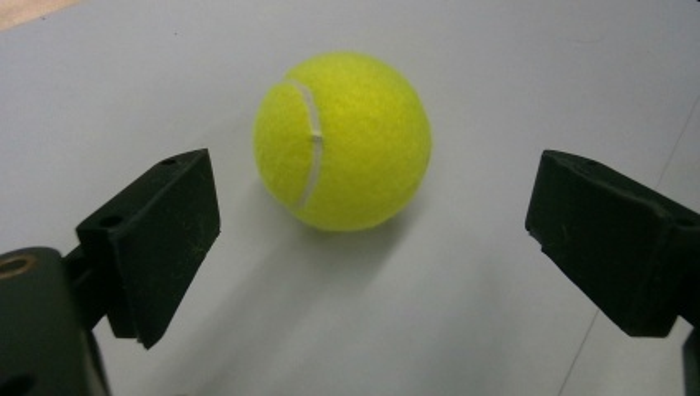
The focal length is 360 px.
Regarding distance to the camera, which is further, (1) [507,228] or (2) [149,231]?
(1) [507,228]

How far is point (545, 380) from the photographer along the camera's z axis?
0.141 meters

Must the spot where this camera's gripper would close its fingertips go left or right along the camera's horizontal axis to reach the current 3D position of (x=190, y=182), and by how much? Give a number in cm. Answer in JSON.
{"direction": "left", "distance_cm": 4.2}

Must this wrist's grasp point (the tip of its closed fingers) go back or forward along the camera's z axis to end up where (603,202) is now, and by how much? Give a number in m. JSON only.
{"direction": "back", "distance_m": 0.034}

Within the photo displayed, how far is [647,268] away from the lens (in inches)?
2.58

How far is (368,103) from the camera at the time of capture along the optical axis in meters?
0.108

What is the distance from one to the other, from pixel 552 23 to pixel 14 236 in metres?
0.334

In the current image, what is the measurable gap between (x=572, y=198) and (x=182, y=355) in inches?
5.16

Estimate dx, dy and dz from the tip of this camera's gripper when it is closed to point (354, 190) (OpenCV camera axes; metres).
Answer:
(-0.003, 0.002, 0.005)

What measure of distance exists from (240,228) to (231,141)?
0.046 meters

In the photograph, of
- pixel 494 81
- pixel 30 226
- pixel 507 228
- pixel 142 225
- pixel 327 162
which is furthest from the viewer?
pixel 494 81

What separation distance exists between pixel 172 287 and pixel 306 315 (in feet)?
0.230

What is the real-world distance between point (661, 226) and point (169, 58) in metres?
0.212

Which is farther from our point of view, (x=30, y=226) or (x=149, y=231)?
(x=30, y=226)

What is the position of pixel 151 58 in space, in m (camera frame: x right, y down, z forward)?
(-0.105, -0.073, 0.187)

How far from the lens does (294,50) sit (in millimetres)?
205

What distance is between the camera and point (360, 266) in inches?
5.91

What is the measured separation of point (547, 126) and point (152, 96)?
21.4 cm

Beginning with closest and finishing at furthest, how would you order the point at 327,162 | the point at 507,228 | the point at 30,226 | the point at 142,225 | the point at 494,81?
the point at 142,225 < the point at 327,162 < the point at 30,226 < the point at 507,228 < the point at 494,81

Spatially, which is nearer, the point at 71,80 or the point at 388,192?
the point at 388,192

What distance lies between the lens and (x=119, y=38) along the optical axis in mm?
190

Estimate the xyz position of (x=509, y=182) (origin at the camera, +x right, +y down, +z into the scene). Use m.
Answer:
(0.082, -0.008, 0.183)

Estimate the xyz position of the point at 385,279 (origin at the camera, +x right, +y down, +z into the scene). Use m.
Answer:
(0.015, 0.034, 0.149)

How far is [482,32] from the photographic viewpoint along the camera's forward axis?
0.786ft

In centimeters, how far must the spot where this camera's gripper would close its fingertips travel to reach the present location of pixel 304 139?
2.2

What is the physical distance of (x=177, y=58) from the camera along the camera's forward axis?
7.46 inches

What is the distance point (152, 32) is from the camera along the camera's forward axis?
196 millimetres
